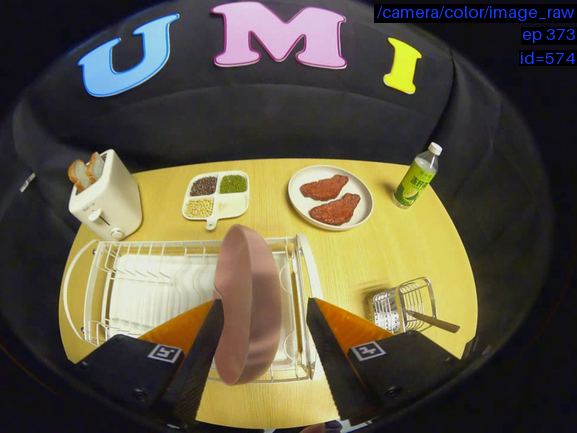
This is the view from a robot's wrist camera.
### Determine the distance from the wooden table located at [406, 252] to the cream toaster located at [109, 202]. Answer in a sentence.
The wooden table located at [406, 252] and the cream toaster located at [109, 202] sit about 24.5 inches from each other.

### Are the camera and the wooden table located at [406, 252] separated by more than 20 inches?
Nope

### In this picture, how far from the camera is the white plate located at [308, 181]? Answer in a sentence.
Relative to the camera, the white plate located at [308, 181] sits at a depth of 19.1 inches.

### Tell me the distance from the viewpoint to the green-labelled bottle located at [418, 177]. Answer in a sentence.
The estimated depth of the green-labelled bottle located at [418, 177] from the camera is 15.0 inches.

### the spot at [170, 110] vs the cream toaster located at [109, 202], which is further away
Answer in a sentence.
Comparing how far the spot at [170, 110] and the cream toaster located at [109, 202] are from the camera, the farther is the spot at [170, 110].

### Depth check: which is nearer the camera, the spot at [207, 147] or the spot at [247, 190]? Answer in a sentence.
For the spot at [207, 147] versus the spot at [247, 190], closer to the camera is the spot at [247, 190].

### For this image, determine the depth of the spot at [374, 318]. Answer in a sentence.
The camera sees the spot at [374, 318] at a depth of 10.6 inches.

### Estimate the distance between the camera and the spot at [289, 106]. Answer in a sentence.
From where the picture was taken, the spot at [289, 106] is about 18.7 inches away.

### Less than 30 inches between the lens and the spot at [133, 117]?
Yep

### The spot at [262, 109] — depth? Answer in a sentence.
The spot at [262, 109] has a depth from the camera of 18.4 inches.

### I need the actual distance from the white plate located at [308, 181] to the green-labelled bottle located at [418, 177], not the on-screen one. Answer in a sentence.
Measured point to point, the white plate located at [308, 181] and the green-labelled bottle located at [418, 177] are 10.8 inches apart.

